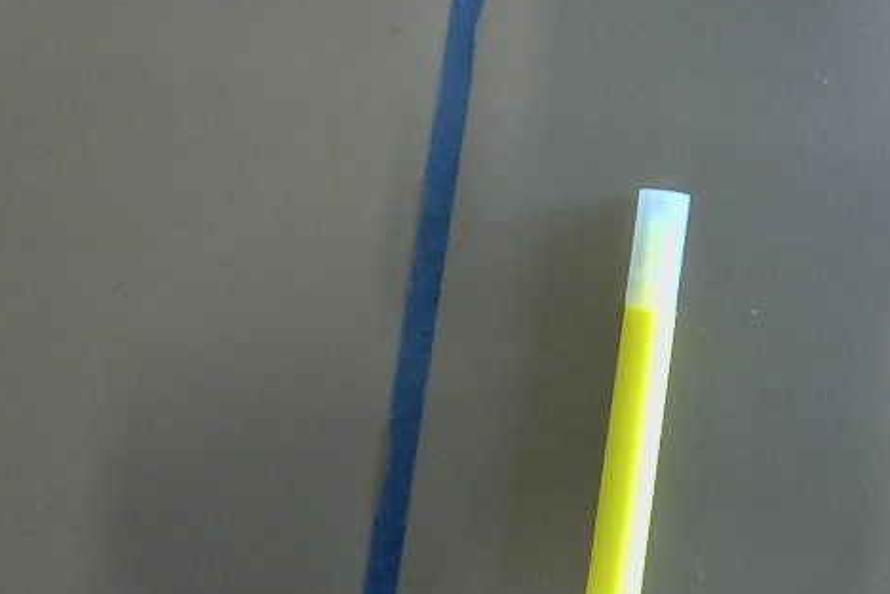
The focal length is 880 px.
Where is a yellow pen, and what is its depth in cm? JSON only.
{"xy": [647, 337], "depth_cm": 26.0}
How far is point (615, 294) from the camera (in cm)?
27.3
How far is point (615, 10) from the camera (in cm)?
27.9
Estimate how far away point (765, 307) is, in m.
0.274
